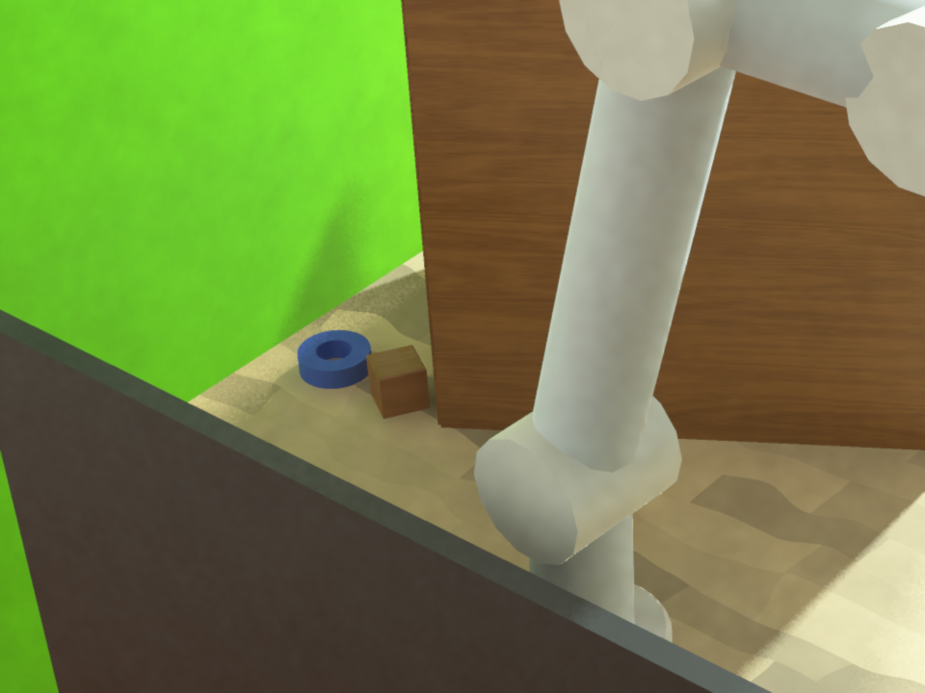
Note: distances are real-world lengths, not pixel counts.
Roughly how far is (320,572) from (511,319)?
13.05 inches

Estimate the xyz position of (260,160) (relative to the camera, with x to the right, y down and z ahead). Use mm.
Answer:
(-212, -195, 2078)

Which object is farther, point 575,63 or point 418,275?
point 418,275

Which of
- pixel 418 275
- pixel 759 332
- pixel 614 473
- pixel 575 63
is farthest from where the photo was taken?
pixel 418 275

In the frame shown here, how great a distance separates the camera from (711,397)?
1604mm

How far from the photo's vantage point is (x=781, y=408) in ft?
5.246

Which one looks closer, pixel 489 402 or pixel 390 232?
pixel 489 402

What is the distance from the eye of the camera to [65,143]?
1.864 m

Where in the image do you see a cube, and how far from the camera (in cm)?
[398, 381], 166.5 cm

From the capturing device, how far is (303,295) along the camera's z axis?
220.2cm

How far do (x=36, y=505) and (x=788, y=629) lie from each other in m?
0.604

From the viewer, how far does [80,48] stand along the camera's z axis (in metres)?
1.841

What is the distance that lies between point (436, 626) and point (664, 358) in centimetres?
39.5

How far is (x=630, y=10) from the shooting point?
102.1 cm

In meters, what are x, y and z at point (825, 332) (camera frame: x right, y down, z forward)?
(0.284, -0.011, 1.552)

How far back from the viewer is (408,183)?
89.78 inches

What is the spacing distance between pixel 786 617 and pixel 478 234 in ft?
1.244

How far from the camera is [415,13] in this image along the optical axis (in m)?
1.457
